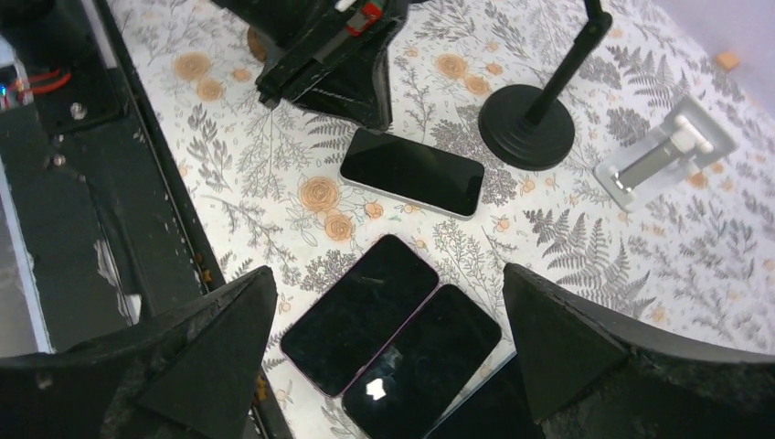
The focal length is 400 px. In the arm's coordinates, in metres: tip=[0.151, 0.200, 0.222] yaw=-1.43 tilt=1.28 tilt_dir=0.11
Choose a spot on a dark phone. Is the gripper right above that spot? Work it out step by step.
Dark phone: at (334, 340)
Where the gripper would land: (368, 341)
Gap right in the picture ≈ -0.029 m
Gap up in the picture ≈ 0.000 m
Picture right, in the arm's axes = (cos(yaw), sin(yaw)) = (cos(-1.43), sin(-1.43)) = (0.140, -0.990)
Picture up, in the arm's axes = (-sin(yaw), cos(yaw)) = (0.990, 0.140)
Move = gap right × picture right + gap up × picture up = -0.029 × (0.140, -0.990) + 0.000 × (0.990, 0.140) = (-0.004, 0.029) m
Goal = tip + move = (0.151, 0.200) + (-0.004, 0.029) = (0.147, 0.229) m
Distance to move = √((-0.004)² + 0.029²) = 0.029 m
Lined up (within 0.02 m)? 0.029 ≥ 0.02, so no
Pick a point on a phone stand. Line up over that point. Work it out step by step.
Phone stand: at (525, 121)
Where the gripper would land: (368, 341)
Gap right in the picture ≈ 0.173 m
Gap up in the picture ≈ 0.240 m
Picture right, in the arm's axes = (cos(yaw), sin(yaw)) = (cos(-1.43), sin(-1.43)) = (0.140, -0.990)
Picture up, in the arm's axes = (-sin(yaw), cos(yaw)) = (0.990, 0.140)
Move = gap right × picture right + gap up × picture up = 0.173 × (0.140, -0.990) + 0.240 × (0.990, 0.140) = (0.262, -0.138) m
Goal = tip + move = (0.151, 0.200) + (0.262, -0.138) = (0.413, 0.062) m
Distance to move = √(0.262² + (-0.138)²) = 0.296 m
Already lined up (within 0.02 m)? 0.296 ≥ 0.02, so no
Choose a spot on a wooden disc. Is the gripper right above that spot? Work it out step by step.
Wooden disc: at (251, 45)
Where the gripper would land: (368, 341)
Gap right in the picture ≈ -0.142 m
Gap up in the picture ≈ 0.330 m
Picture right, in the arm's axes = (cos(yaw), sin(yaw)) = (cos(-1.43), sin(-1.43)) = (0.140, -0.990)
Picture up, in the arm's axes = (-sin(yaw), cos(yaw)) = (0.990, 0.140)
Move = gap right × picture right + gap up × picture up = -0.142 × (0.140, -0.990) + 0.330 × (0.990, 0.140) = (0.307, 0.187) m
Goal = tip + move = (0.151, 0.200) + (0.307, 0.187) = (0.458, 0.387) m
Distance to move = √(0.307² + 0.187²) = 0.359 m
Lined up (within 0.02 m)? 0.359 ≥ 0.02, so no
